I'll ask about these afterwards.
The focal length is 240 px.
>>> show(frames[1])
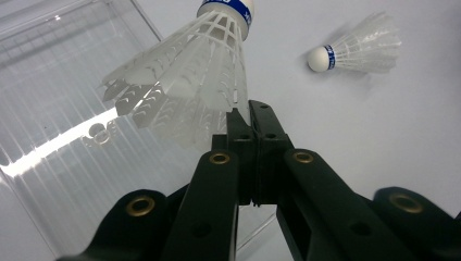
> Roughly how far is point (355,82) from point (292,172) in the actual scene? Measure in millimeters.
248
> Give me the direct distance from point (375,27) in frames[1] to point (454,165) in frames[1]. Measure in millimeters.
189
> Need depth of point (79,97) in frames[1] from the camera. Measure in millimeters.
212
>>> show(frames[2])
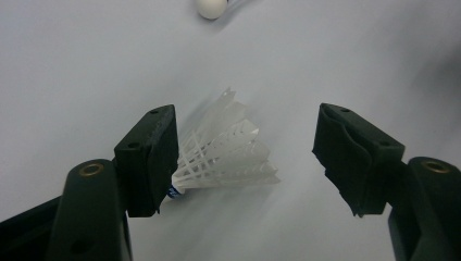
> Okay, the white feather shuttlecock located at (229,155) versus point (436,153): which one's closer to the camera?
white feather shuttlecock located at (229,155)
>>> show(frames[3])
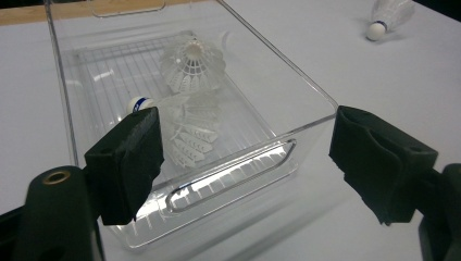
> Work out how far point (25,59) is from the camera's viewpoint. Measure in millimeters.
266
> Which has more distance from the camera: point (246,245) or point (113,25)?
point (113,25)
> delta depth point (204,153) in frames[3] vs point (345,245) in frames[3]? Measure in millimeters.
38
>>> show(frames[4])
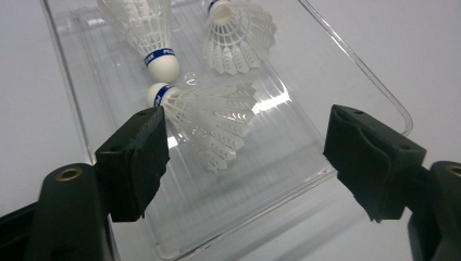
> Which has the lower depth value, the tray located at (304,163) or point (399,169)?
point (399,169)
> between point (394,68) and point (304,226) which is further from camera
point (394,68)
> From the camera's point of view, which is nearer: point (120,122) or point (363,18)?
point (120,122)
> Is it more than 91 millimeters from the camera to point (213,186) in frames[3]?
Yes
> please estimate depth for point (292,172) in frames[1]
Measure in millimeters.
72
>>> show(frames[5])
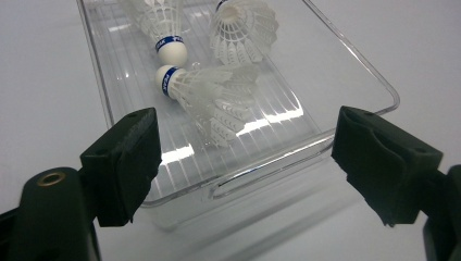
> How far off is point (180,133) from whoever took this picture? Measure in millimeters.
192
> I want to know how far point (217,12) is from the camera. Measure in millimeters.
235
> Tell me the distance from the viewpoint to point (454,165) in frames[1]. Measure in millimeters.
271
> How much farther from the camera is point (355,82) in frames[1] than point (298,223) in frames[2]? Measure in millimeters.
108
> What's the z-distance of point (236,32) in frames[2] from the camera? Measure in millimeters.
203
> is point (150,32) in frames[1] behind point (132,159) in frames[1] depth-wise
Yes
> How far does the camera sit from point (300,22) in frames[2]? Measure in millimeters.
218
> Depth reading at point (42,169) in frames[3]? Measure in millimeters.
184
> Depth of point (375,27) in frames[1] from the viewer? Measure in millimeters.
231
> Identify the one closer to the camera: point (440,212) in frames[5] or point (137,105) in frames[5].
point (440,212) in frames[5]
